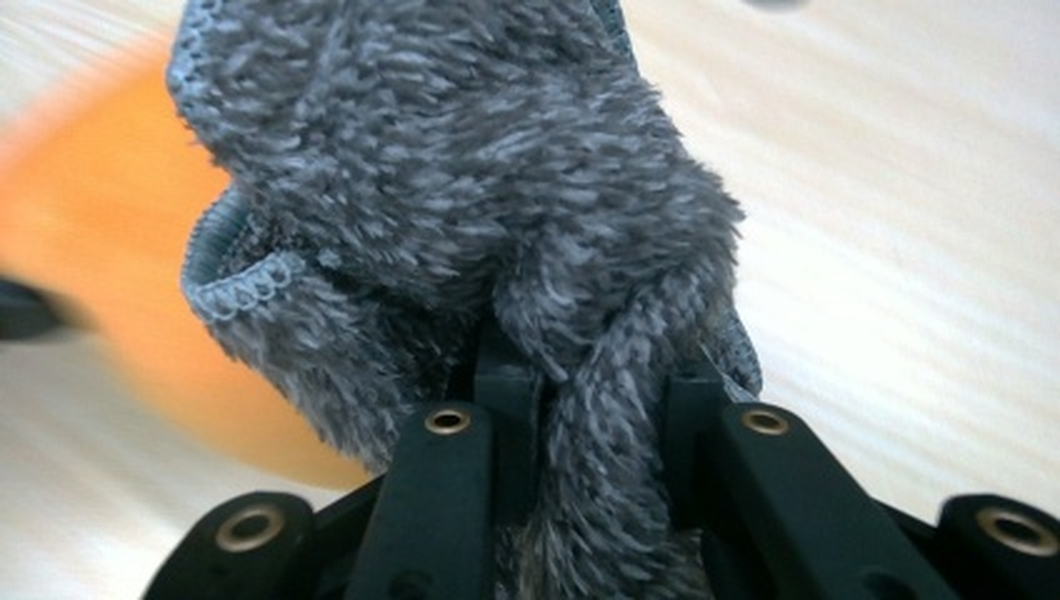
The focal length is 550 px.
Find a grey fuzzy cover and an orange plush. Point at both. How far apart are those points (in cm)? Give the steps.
Grey fuzzy cover: pixel (438, 136), depth ≈ 7.2 cm
Orange plush: pixel (111, 181), depth ≈ 23.4 cm
Gap in the image plane ≈ 17.2 cm
Depth gap = 23.4 - 7.2 = 16.2 cm
Distance = √(gap in the image plane² + depth gap²) = √(17.2² + 16.2²) = 23.6 cm
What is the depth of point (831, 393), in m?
0.20
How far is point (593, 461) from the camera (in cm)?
7.6
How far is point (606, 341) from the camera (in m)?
0.08
